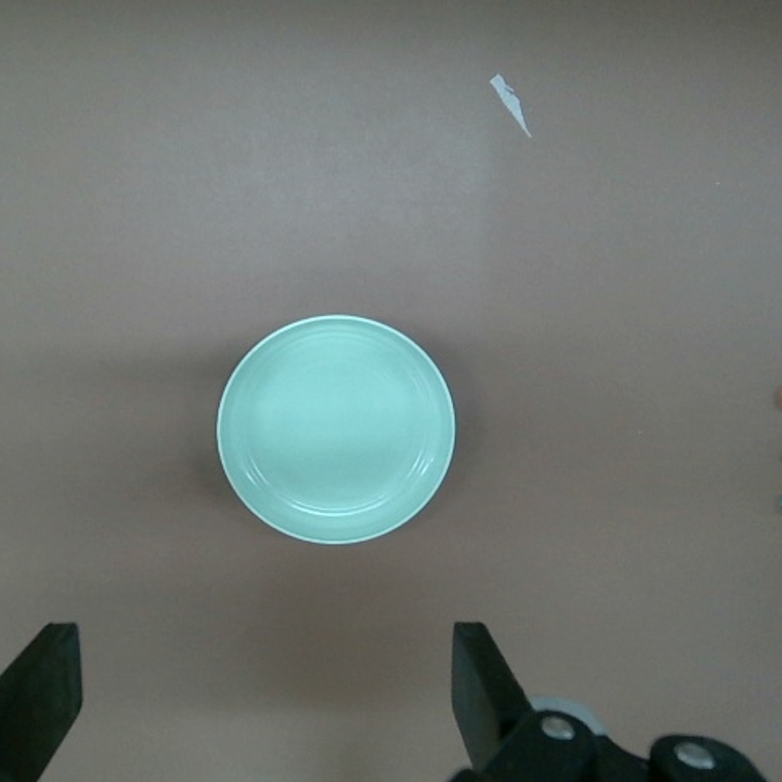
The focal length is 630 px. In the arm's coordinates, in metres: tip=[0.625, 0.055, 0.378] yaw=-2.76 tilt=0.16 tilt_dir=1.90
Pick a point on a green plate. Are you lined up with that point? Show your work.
Green plate: at (338, 416)
Where the gripper would land: (298, 362)
Offset right in the picture ≈ 0.032 m
Offset up in the picture ≈ -0.047 m
Picture right, in the arm's axes = (cos(yaw), sin(yaw)) = (cos(-2.76), sin(-2.76)) = (-0.928, -0.372)
Picture up, in the arm's axes = (-sin(yaw), cos(yaw)) = (0.372, -0.928)
Move = offset right · picture right + offset up · picture up = 0.032 · (-0.928, -0.372) + (-0.047) · (0.372, -0.928) = (-0.047, 0.032) m
Goal = tip + move = (0.625, 0.055) + (-0.047, 0.032) = (0.578, 0.087) m
Length of the move = √((-0.047)² + 0.032²) = 0.057 m
Lined up (within 0.02 m)? 0.057 ≥ 0.02, so no
